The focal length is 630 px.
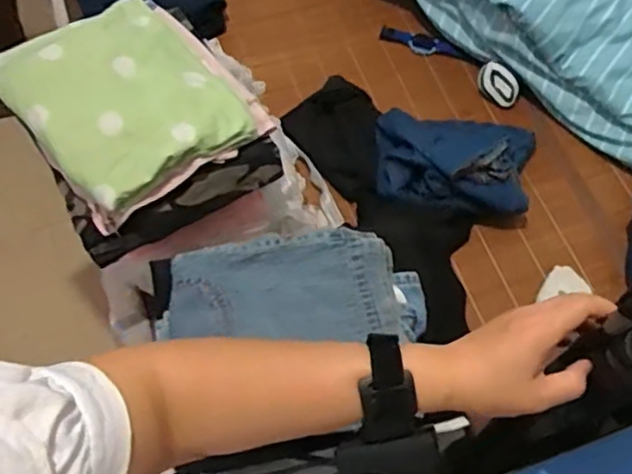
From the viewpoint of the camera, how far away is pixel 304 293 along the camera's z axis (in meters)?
0.64

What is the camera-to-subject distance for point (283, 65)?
4.263ft

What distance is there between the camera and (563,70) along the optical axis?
1.07 metres

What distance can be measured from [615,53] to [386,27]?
1.492ft

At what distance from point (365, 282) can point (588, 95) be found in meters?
0.68

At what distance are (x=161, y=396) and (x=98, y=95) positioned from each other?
0.57 meters

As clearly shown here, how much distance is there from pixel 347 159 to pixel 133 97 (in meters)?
0.41

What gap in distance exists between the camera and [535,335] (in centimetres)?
39.4

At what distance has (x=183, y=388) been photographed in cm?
38.2

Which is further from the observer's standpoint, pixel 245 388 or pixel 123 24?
pixel 123 24

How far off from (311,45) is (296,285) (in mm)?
821

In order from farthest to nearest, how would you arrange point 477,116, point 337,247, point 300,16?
point 300,16, point 477,116, point 337,247

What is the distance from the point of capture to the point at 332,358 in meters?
0.41

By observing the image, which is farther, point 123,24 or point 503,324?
point 123,24

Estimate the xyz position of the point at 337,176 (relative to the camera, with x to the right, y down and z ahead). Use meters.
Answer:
(0.041, -0.107, 1.131)

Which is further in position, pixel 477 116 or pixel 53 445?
pixel 477 116

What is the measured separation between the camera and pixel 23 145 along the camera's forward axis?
179.4 centimetres

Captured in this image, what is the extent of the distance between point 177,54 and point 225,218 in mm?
235

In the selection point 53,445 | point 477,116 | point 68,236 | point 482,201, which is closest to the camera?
point 53,445

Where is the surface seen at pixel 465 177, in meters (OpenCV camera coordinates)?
(0.241, -0.095, 1.000)

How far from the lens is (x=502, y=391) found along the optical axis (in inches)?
15.65

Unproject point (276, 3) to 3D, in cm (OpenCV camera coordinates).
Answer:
(-7.6, -48.5, 136.5)

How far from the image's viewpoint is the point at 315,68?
1.32 m
